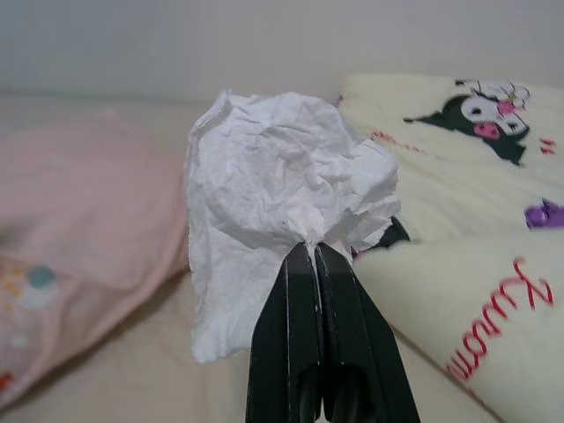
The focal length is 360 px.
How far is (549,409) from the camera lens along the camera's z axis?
0.30 m

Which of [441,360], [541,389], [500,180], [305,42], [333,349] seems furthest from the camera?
[305,42]

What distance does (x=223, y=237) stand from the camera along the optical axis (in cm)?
13.2

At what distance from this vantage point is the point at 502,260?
36.1 centimetres

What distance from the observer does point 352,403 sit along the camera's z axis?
6.8 cm

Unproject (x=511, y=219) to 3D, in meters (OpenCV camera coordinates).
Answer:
(0.309, 0.013, 0.487)

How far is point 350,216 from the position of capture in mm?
123

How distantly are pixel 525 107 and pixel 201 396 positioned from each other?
749mm

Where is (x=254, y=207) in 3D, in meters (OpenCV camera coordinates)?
(-0.011, -0.001, 0.126)

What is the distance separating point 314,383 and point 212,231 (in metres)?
0.08

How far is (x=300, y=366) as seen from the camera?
66 millimetres

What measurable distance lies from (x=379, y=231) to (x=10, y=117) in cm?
101.0

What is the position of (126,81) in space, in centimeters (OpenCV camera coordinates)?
(-39.4, -31.8, 87.4)

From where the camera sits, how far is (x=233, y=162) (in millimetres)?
134

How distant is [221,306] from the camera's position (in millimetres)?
124

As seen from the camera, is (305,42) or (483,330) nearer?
(483,330)

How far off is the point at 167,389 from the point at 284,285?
34.8 cm

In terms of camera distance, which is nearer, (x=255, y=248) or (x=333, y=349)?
(x=333, y=349)

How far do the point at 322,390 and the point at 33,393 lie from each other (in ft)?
1.40

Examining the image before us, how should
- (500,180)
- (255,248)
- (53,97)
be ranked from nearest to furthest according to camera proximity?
1. (255,248)
2. (500,180)
3. (53,97)

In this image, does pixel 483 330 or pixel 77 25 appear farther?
pixel 77 25

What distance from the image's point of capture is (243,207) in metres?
0.13
